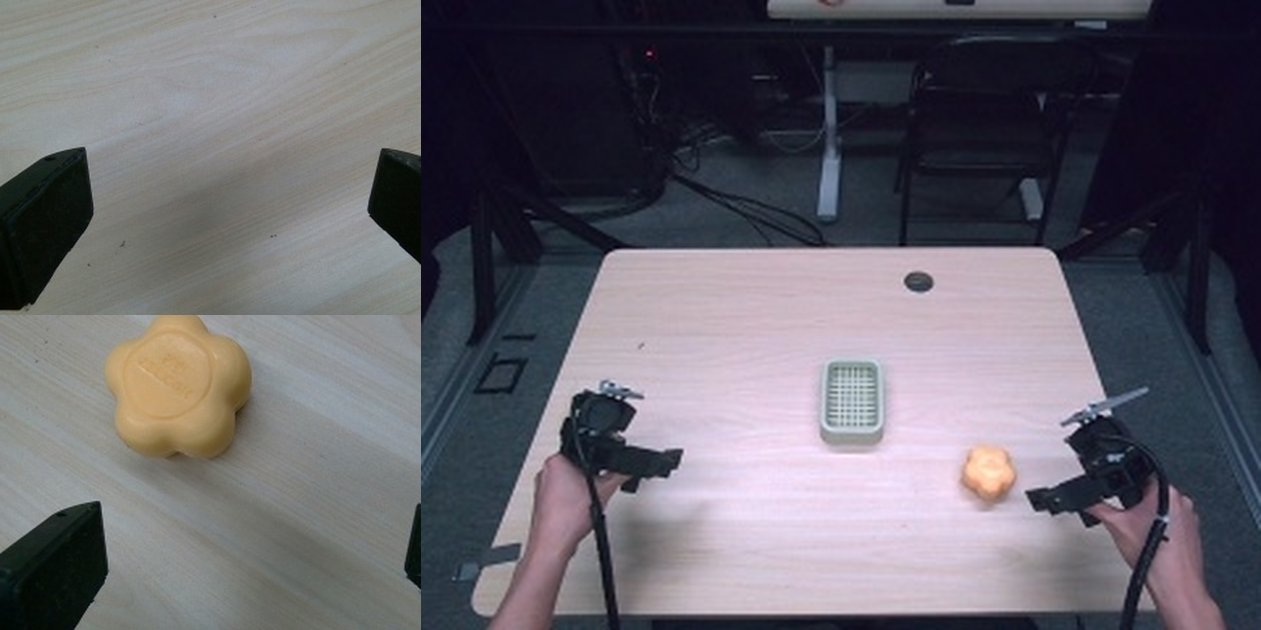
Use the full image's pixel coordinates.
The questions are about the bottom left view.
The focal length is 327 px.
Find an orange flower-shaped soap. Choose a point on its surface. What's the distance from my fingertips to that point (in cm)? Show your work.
Where the fingertips would meet: pixel (252, 513), depth ≈ 11.2 cm
Orange flower-shaped soap: pixel (179, 387), depth ≈ 13.2 cm
Forward = object depth - fingertip depth = 13.2 - 11.2 = 2.0 cm
Right of the fingertips ≈ -2.8 cm
Down from the fingertips ≈ -5.0 cm
Total distance = sqrt(forward^2 + right^2 + down^2) = sqrt(2.0^2 + (-2.8)^2 + (-5.0)^2) = 6.1 cm
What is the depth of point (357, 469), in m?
0.154
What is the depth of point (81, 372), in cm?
17.9
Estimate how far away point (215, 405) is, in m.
0.131
